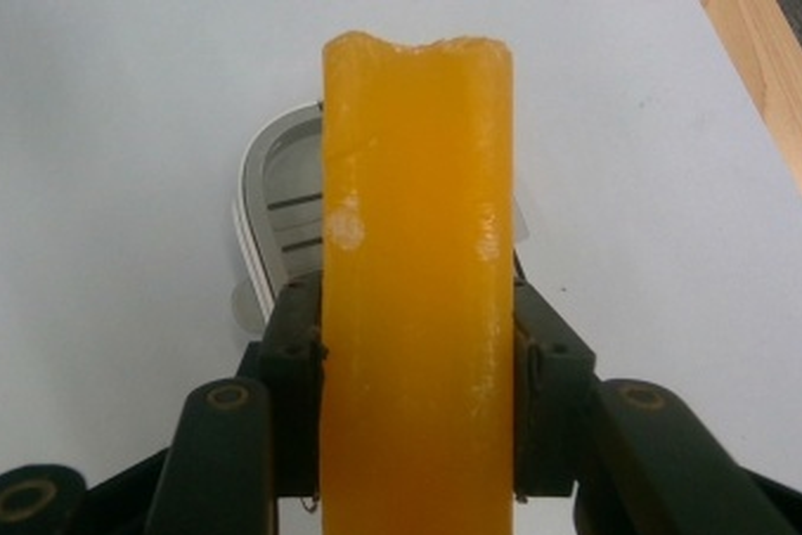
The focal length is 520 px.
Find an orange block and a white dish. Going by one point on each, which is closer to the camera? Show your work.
Orange block: pixel (417, 294), depth ~ 8.1 cm
White dish: pixel (280, 218), depth ~ 18.0 cm
Depths: 8.1 < 18.0
Answer: orange block
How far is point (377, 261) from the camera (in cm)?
8.2
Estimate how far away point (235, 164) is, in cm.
22.8
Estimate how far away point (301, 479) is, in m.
0.080
